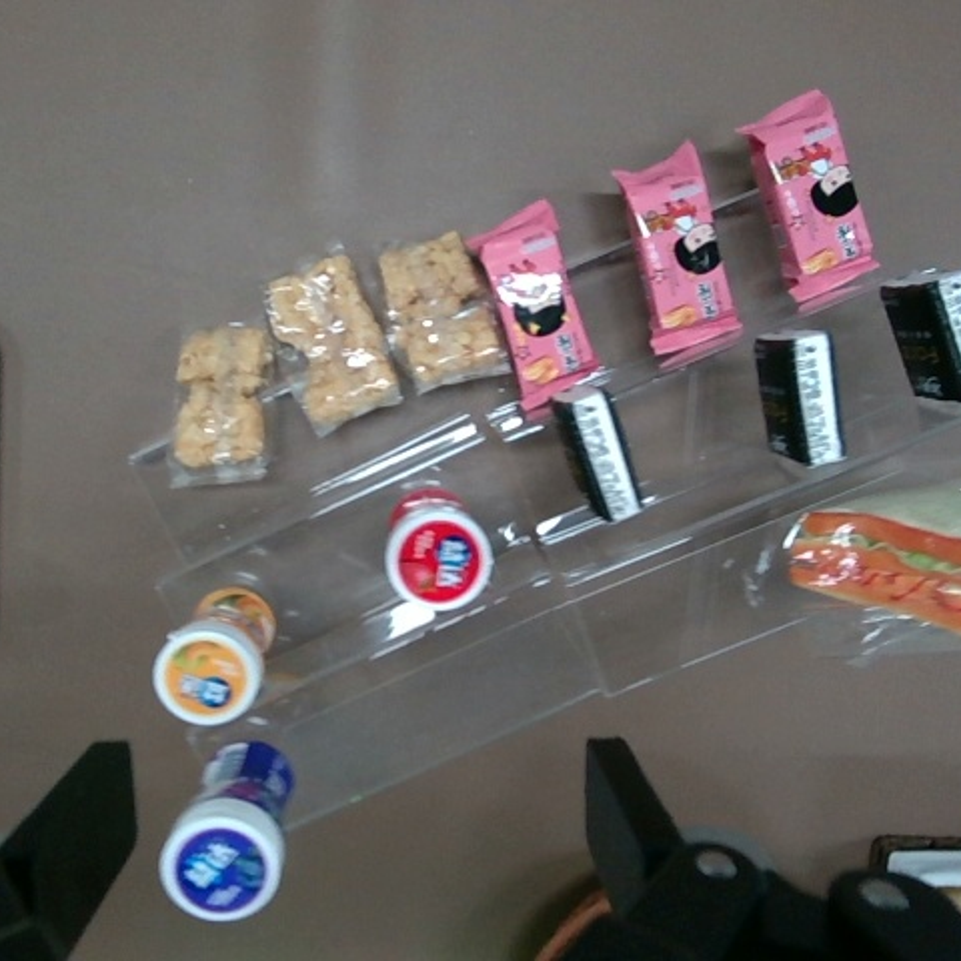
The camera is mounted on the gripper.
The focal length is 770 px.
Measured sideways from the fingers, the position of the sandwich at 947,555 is 0.252 meters to the right.
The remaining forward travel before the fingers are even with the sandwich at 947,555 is 0.197 meters.
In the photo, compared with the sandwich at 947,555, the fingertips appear lower.
